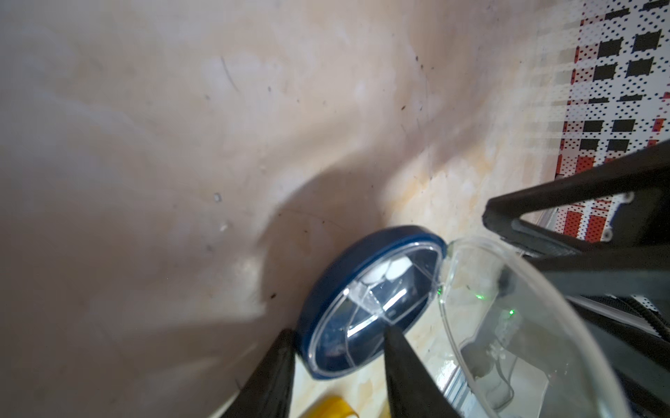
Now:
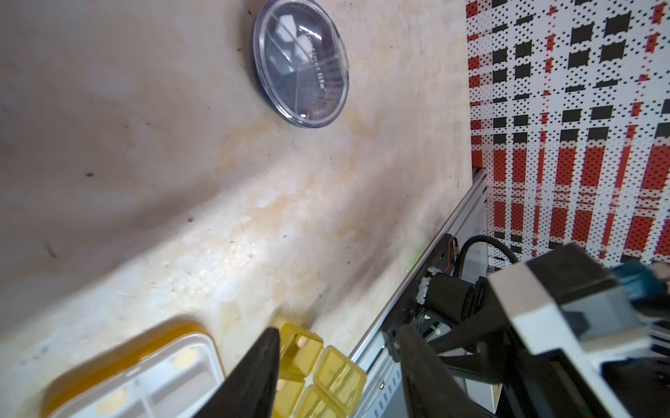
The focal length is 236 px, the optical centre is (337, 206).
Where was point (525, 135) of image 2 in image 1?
[625, 141]
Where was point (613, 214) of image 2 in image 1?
out of view
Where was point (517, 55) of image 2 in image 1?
[637, 45]
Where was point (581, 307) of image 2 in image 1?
out of view
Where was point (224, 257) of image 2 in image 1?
hidden
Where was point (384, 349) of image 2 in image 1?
[462, 380]
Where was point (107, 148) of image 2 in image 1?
[282, 256]
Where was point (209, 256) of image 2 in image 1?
hidden
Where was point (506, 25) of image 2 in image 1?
[629, 6]
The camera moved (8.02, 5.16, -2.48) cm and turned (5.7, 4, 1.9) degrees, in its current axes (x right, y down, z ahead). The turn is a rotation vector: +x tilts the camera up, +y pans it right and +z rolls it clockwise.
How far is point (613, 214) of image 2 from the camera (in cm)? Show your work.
Match in image 1: out of view, so can't triangulate
Estimated depth: about 41.3 cm
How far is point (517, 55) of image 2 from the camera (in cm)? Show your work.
Match in image 1: (637, 45)
Lens distortion: small, but non-square pixels can throw off triangulation
Estimated depth: about 39.8 cm
